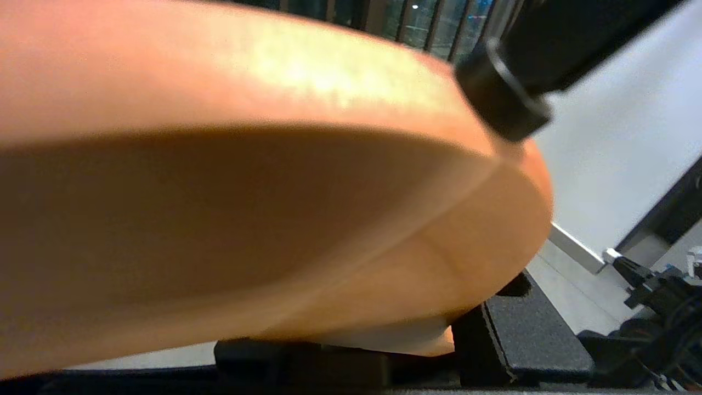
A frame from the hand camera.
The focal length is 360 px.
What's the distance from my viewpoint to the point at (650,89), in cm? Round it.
The camera is 121 cm from the point at (650,89).
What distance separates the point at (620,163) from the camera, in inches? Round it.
The point at (620,163) sits about 53 in away.
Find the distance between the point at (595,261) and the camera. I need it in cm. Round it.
Roughly 153 cm from the viewpoint.
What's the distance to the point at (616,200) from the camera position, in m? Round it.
1.40 m or so.
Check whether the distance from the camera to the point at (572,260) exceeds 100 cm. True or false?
True.
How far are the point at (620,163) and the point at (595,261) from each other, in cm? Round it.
Just about 44 cm.
